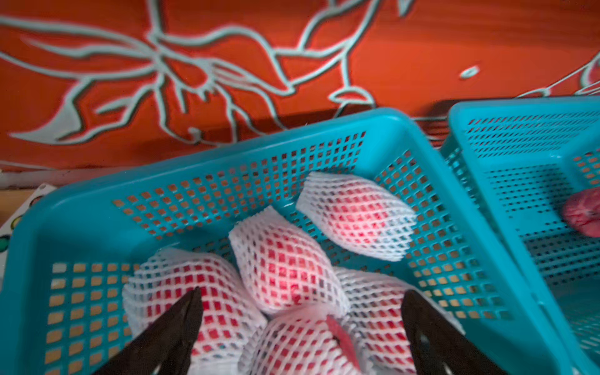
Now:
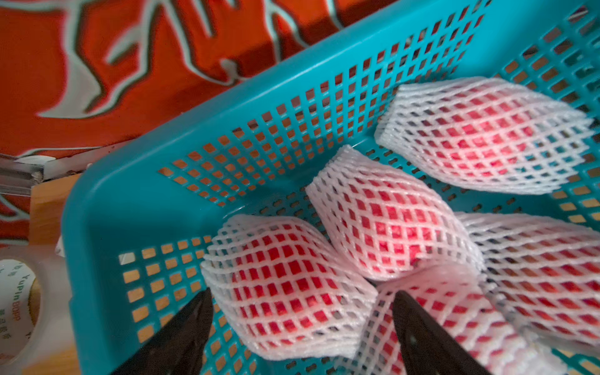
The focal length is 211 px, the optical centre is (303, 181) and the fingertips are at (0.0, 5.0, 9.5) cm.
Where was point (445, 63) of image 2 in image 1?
[344, 163]
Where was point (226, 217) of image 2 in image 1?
[160, 249]
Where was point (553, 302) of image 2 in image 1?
[383, 337]
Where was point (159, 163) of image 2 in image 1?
[114, 196]
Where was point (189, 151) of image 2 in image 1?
[142, 191]
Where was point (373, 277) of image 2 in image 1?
[265, 309]
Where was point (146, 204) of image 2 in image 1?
[90, 226]
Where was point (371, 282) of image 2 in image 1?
[262, 312]
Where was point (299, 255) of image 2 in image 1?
[209, 282]
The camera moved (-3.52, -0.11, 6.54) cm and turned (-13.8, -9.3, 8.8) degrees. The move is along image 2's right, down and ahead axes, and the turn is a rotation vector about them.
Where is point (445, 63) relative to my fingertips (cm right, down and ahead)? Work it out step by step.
Same point in image 1: (344, 163)
Lens distortion: small
Corrected for the turn = (344, 163) rotated by (13.8, 9.3, -8.8) degrees = (377, 98)
Shift in x = 377 - 445 = -68 px
Pixels from centre = 377 - 303 = 74 px
Depth = (focal length · move right - pixels from centre · move ahead) / shift = (211 · (-3.52) - 74 · 6.54) / (-68) = (-742.72 - 483.96) / (-68) = -1226.68 / (-68) = 18.0 cm
Right of the camera ≈ 12.1 cm
Down from the camera ≈ -9.4 cm
Offset = (right, down, depth) - fingertips = (12.1, -9.4, 18.0) - (0.0, 5.0, 9.5) = (12.1, -14.4, 8.5) cm
Would closing now pinch that exact spot? no
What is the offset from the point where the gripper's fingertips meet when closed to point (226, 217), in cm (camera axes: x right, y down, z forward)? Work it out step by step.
Same point in image 1: (160, 249)
Lens distortion: small
Corrected for the turn = (160, 249) rotated by (13.8, 9.3, -8.8) degrees = (218, 208)
Shift in y = 208 - 217 = -9 px, too small to triangulate
Depth ≈ 20.9 cm
Right of the camera ≈ -7.6 cm
Down from the camera ≈ 3.4 cm
Offset = (right, down, depth) - fingertips = (-7.6, 3.4, 20.9) - (0.0, 5.0, 9.5) = (-7.6, -1.6, 11.4) cm
Would closing now pinch that exact spot? no
